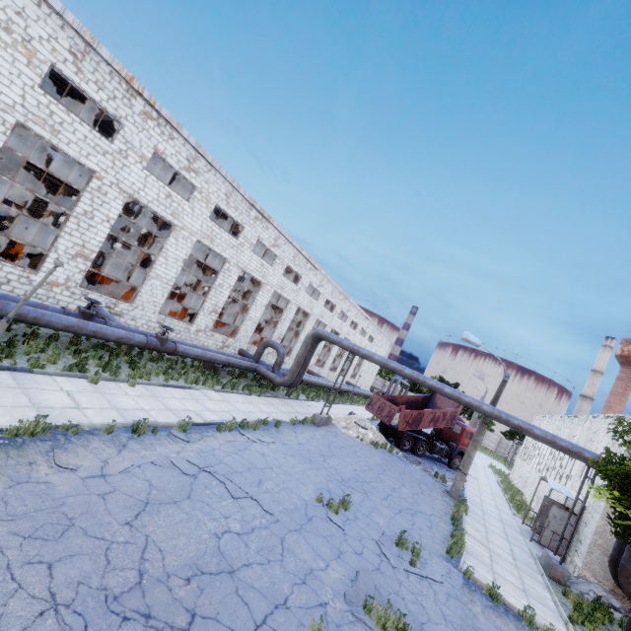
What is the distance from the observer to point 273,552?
6.70 meters

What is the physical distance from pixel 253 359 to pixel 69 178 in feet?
74.8

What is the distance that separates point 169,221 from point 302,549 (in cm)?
1698

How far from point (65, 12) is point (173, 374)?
1458 cm

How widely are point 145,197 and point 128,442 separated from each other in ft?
42.5

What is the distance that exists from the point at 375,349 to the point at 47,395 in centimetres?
5069

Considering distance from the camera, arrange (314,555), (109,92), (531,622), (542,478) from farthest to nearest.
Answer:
(542,478) > (109,92) > (531,622) > (314,555)

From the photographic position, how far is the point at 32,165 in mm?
25000

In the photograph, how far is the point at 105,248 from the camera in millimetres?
33250

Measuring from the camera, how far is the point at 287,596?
5.75 meters

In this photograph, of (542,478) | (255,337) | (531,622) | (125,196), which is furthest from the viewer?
(255,337)

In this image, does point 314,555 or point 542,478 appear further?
point 542,478

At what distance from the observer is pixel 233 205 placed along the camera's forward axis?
20.7m

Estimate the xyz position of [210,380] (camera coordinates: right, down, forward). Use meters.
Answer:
(-5.52, 3.40, 16.59)

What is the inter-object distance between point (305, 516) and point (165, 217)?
16093 mm

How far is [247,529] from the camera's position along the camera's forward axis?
23.0ft

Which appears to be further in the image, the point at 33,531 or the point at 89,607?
the point at 33,531

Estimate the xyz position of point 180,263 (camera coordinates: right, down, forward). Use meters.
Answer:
(-8.16, -3.14, 19.14)

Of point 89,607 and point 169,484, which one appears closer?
point 89,607

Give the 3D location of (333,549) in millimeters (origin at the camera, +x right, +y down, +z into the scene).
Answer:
(450, 5781, 7789)

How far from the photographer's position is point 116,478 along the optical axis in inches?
261

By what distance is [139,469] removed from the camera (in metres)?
7.25

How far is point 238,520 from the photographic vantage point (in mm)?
7168
